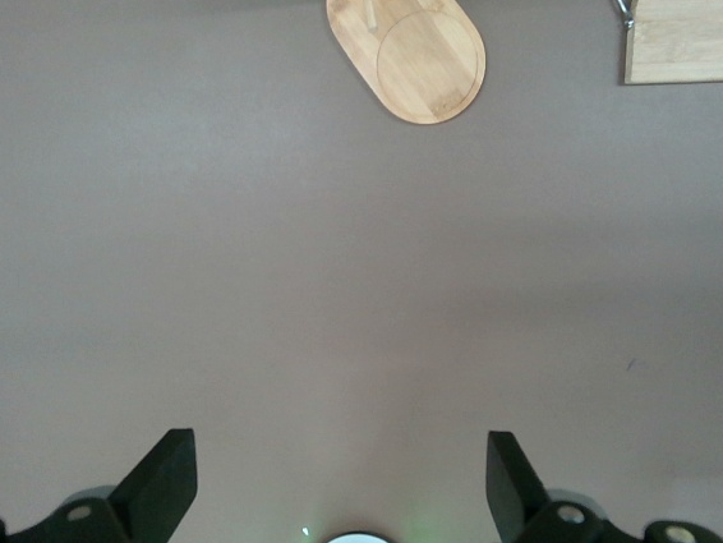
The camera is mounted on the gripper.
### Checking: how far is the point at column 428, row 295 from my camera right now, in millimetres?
Approx. 649 millimetres.

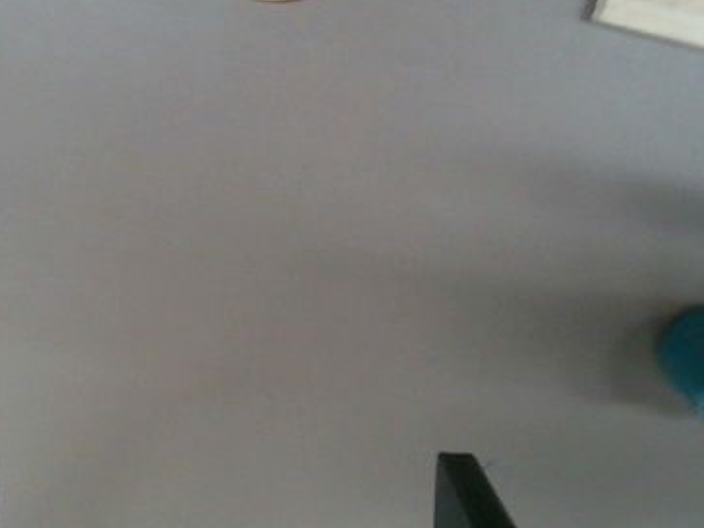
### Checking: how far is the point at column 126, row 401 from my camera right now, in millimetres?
Approx. 608 millimetres.

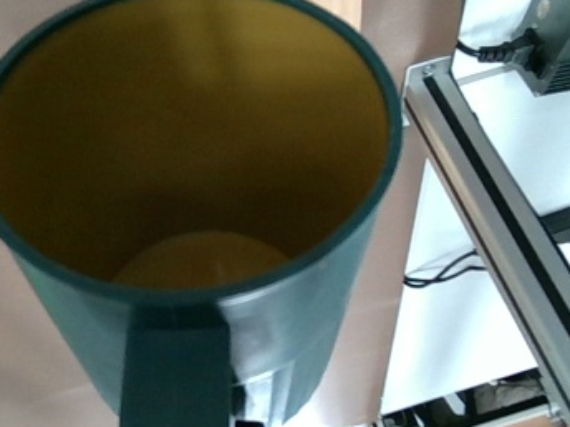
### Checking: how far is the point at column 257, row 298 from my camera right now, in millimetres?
Approx. 98 millimetres.

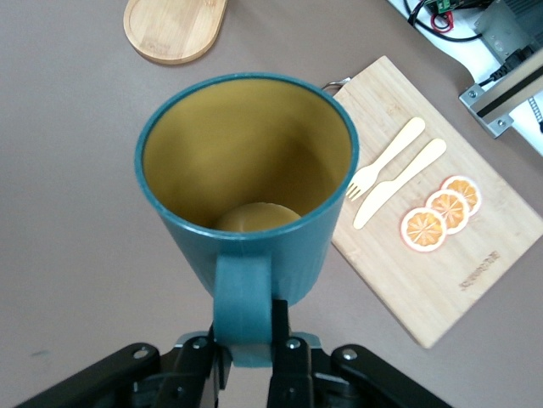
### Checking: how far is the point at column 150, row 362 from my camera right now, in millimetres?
Approx. 108 millimetres.

